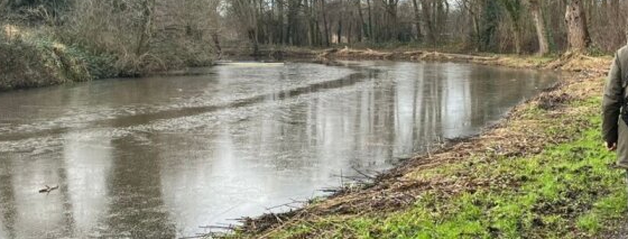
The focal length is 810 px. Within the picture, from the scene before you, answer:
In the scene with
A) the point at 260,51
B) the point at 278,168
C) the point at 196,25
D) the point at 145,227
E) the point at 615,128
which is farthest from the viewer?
the point at 260,51

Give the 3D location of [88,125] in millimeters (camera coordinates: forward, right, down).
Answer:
(17658, -4842, 131)

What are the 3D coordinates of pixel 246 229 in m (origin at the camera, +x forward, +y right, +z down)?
(8.05, -0.67, 1.10)

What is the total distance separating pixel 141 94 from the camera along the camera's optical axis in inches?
1017

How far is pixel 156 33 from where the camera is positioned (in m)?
38.7

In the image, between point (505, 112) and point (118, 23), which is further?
point (118, 23)

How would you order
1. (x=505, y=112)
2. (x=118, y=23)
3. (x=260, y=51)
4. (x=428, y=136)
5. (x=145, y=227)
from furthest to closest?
(x=260, y=51), (x=118, y=23), (x=505, y=112), (x=428, y=136), (x=145, y=227)

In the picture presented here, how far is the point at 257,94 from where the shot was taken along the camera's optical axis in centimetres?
2578

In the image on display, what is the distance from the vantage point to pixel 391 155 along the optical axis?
1312cm

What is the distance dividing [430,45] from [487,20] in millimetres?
7750

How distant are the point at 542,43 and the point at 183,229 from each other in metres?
38.1

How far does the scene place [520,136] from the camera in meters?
13.1

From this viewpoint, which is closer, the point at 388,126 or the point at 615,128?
the point at 615,128

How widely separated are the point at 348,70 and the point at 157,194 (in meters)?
31.4

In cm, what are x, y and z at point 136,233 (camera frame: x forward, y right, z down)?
(823, -179, 116)

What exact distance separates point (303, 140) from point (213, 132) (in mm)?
2173

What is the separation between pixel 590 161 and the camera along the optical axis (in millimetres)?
9826

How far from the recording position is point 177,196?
33.0 ft

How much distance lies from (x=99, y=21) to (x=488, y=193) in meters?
29.5

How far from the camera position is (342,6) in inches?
2760

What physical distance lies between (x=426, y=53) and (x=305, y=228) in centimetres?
4915

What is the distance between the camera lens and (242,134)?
1601 centimetres

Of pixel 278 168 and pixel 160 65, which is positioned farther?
pixel 160 65
